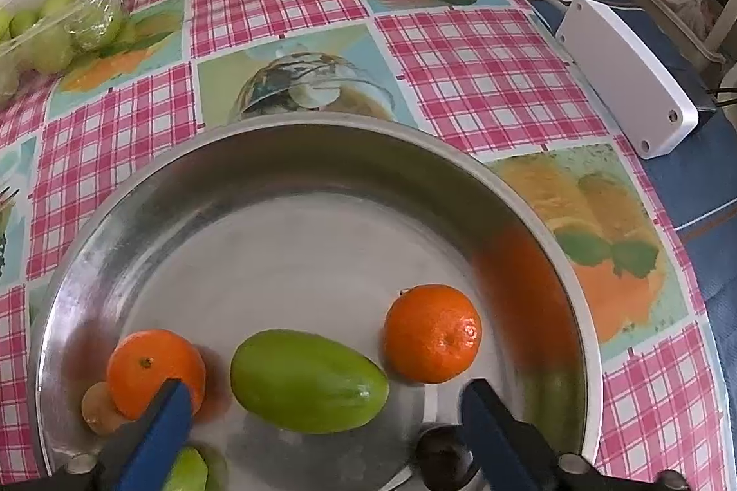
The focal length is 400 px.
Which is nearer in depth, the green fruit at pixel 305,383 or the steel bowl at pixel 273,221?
The green fruit.

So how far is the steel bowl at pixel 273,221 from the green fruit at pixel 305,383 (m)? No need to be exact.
Around 0.08 meters.

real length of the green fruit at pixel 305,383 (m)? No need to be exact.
Around 0.06 meters.

